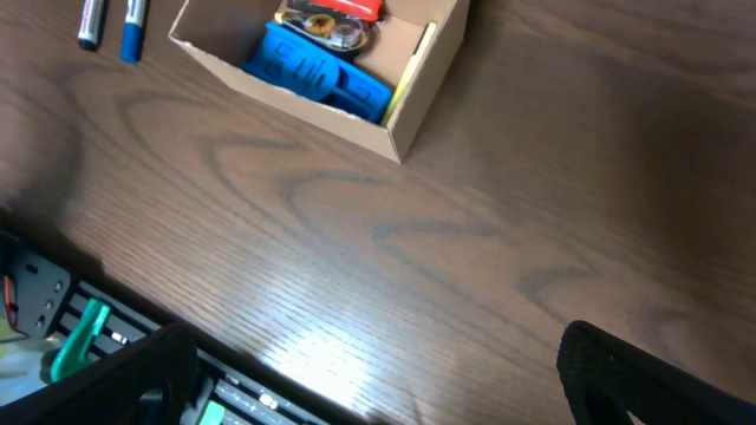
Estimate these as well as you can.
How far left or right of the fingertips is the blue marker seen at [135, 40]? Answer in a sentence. With respect to the gripper tips, the lateral displacement of the blue marker seen at [135, 40] is 25.2 centimetres left.
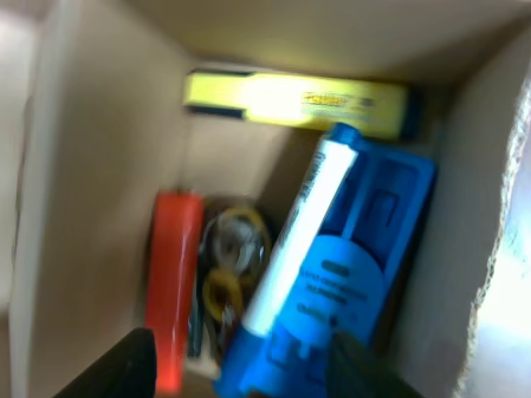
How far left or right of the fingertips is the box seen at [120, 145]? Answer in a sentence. With respect to the gripper tips, the lateral displacement of the box seen at [120, 145] is 4.9 centimetres left.
